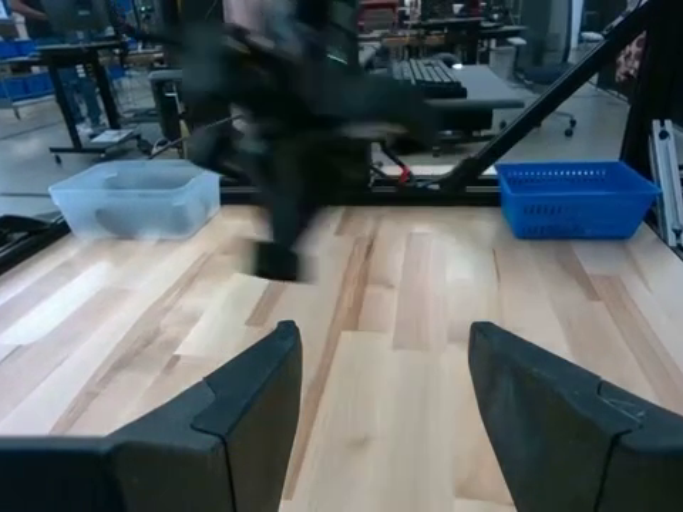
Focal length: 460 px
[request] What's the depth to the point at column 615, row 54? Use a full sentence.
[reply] The point at column 615, row 54 appears at a camera distance of 49.8 cm.
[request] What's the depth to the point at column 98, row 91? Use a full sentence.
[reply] The point at column 98, row 91 appears at a camera distance of 406.7 cm.
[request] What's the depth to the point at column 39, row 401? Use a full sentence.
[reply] The point at column 39, row 401 appears at a camera distance of 33.3 cm.
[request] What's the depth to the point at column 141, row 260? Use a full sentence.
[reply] The point at column 141, row 260 appears at a camera distance of 52.4 cm.
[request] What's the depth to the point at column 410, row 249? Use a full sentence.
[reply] The point at column 410, row 249 appears at a camera distance of 50.6 cm.
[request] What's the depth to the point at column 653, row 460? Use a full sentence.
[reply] The point at column 653, row 460 appears at a camera distance of 5.1 cm.
